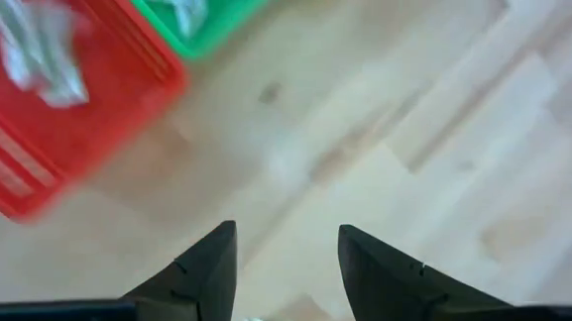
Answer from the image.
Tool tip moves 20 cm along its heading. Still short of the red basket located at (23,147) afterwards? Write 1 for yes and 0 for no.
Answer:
0
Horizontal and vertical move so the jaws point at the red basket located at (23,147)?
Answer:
Left by 15.6 cm, up by 0.9 cm.
